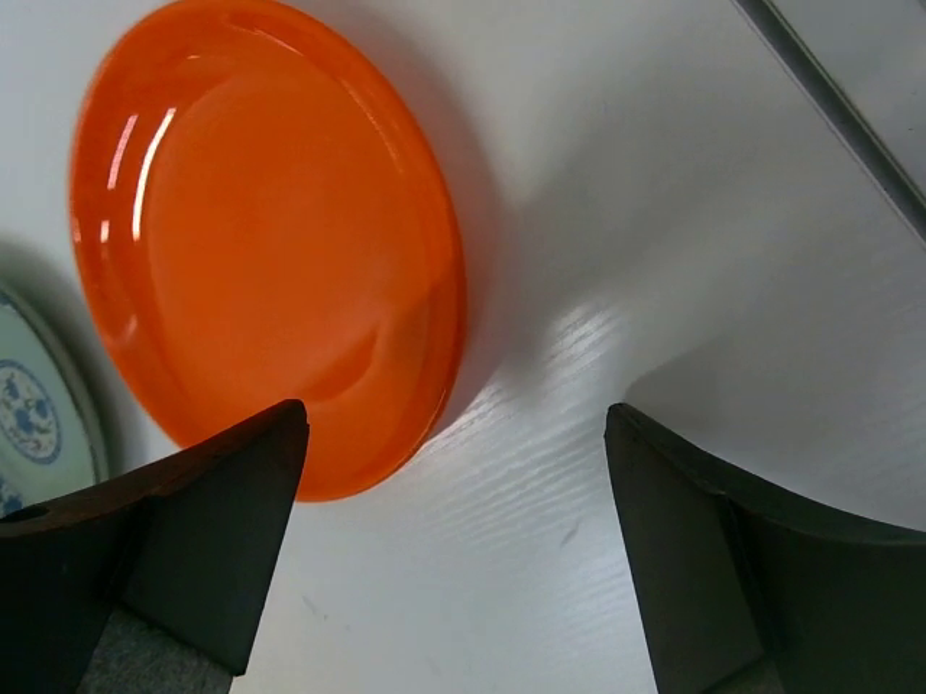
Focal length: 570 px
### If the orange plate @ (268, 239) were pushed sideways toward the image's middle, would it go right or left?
right

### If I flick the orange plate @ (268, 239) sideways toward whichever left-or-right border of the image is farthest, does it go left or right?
right

